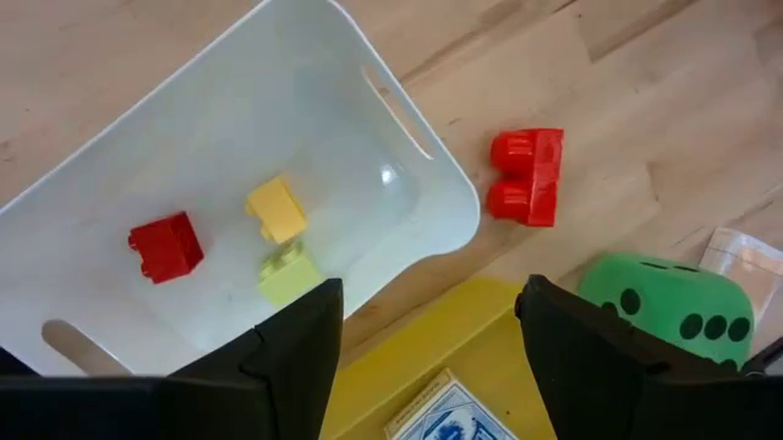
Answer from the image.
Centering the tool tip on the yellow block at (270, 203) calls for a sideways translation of 8 centimeters left.
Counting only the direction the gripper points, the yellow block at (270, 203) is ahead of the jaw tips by 11 centimeters.
